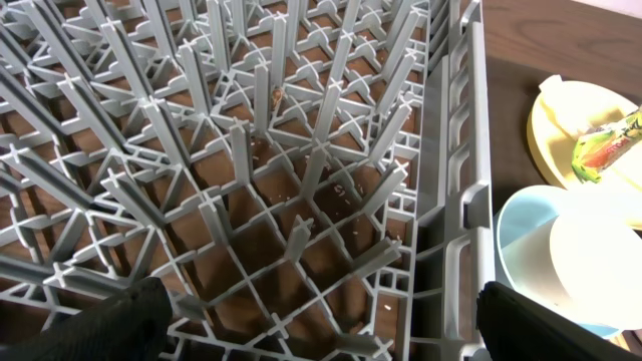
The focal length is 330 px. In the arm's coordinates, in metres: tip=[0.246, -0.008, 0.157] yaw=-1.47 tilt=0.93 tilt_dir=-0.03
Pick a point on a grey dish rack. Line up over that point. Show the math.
Grey dish rack: at (251, 201)
Going straight down, the gripper lands at: (281, 322)
Error right in the image ~ -0.031 m
Error up in the image ~ 0.094 m
Image right, in the arm's axes = (cos(yaw), sin(yaw)) = (cos(-1.47), sin(-1.47)) = (0.101, -0.995)
Image up, in the arm's axes = (-sin(yaw), cos(yaw)) = (0.995, 0.101)
Move = error right * image right + error up * image up = -0.031 * (0.101, -0.995) + 0.094 * (0.995, 0.101) = (0.090, 0.040) m
Target = tip + move = (0.246, -0.008) + (0.090, 0.040) = (0.336, 0.032) m
Length of the move = sqrt(0.090**2 + 0.040**2) = 0.098 m
Already lined up (within 0.02 m)? 0.098 >= 0.02, so no
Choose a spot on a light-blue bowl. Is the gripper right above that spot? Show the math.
Light-blue bowl: at (517, 217)
Going straight down, the gripper lands at: (281, 322)
Error right in the image ~ 0.195 m
Error up in the image ~ 0.087 m
Image right, in the arm's axes = (cos(yaw), sin(yaw)) = (cos(-1.47), sin(-1.47)) = (0.101, -0.995)
Image up, in the arm's axes = (-sin(yaw), cos(yaw)) = (0.995, 0.101)
Move = error right * image right + error up * image up = 0.195 * (0.101, -0.995) + 0.087 * (0.995, 0.101) = (0.106, -0.185) m
Target = tip + move = (0.246, -0.008) + (0.106, -0.185) = (0.352, -0.193) m
Length of the move = sqrt(0.106**2 + (-0.185)**2) = 0.213 m
Lined up (within 0.02 m)? 0.213 >= 0.02, so no
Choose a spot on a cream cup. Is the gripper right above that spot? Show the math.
Cream cup: at (592, 255)
Going straight down, the gripper lands at: (281, 322)
Error right in the image ~ 0.186 m
Error up in the image ~ 0.038 m
Image right, in the arm's axes = (cos(yaw), sin(yaw)) = (cos(-1.47), sin(-1.47)) = (0.101, -0.995)
Image up, in the arm's axes = (-sin(yaw), cos(yaw)) = (0.995, 0.101)
Move = error right * image right + error up * image up = 0.186 * (0.101, -0.995) + 0.038 * (0.995, 0.101) = (0.057, -0.181) m
Target = tip + move = (0.246, -0.008) + (0.057, -0.181) = (0.303, -0.189) m
Length of the move = sqrt(0.057**2 + (-0.181)**2) = 0.190 m
Lined up (within 0.02 m)? 0.190 >= 0.02, so no
